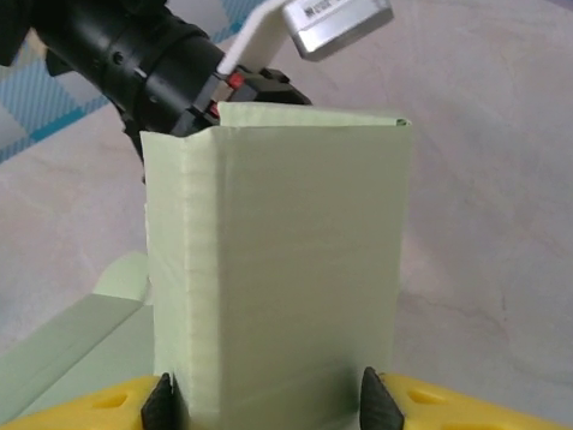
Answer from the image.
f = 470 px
farther item, the spot at pixel [121, 404] vs the spot at pixel [502, 149] = The spot at pixel [502, 149]
distance the spot at pixel [315, 46] to the box at [278, 257] = 0.144 m
camera depth of the box at [278, 257] = 0.082 m
the spot at pixel [70, 205] distance from the spot at pixel [434, 286] = 0.404 m
closer to camera (the spot at pixel [434, 286] vs the spot at pixel [285, 162]) = The spot at pixel [285, 162]
depth reading for the spot at pixel [315, 46] = 0.202 m
the spot at pixel [70, 205] range from camera = 0.527 m
